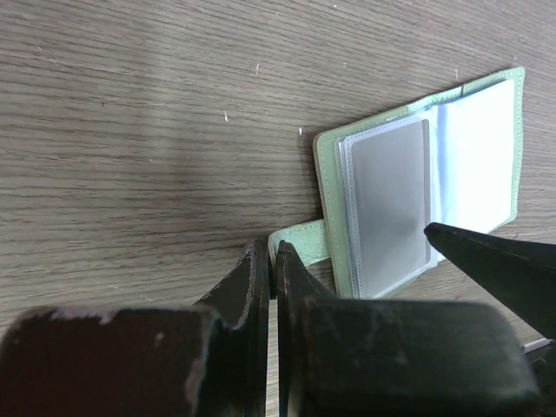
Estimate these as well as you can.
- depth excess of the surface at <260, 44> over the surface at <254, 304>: 0.051 m
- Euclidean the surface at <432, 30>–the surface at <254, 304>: 0.167 m
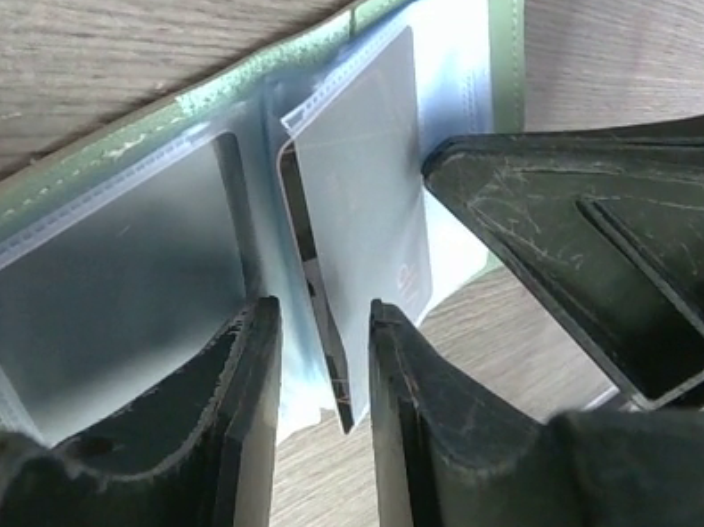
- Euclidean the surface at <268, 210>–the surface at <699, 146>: 0.099 m
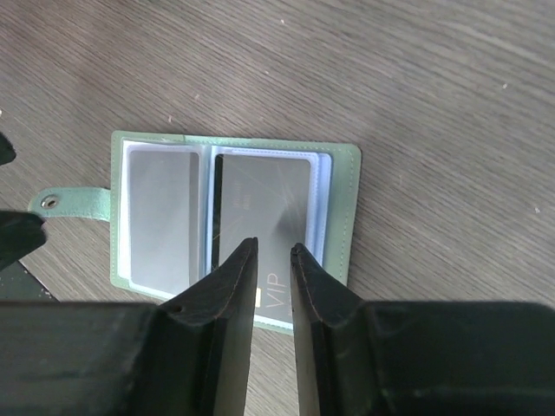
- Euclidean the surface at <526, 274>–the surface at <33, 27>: 0.334 m
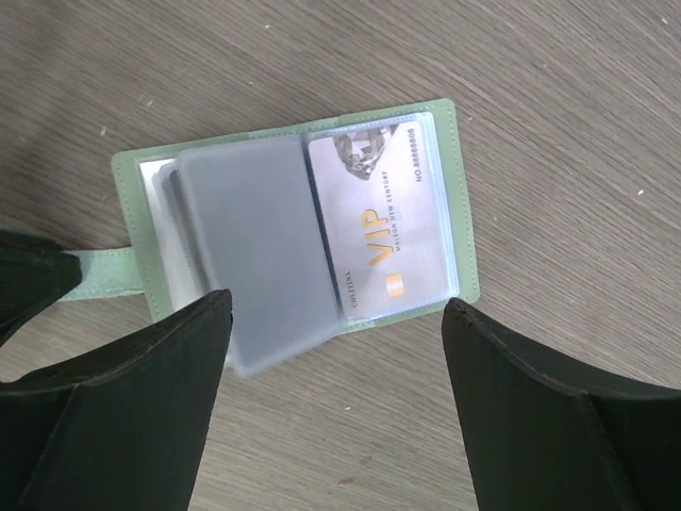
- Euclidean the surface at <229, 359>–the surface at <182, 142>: 0.103 m
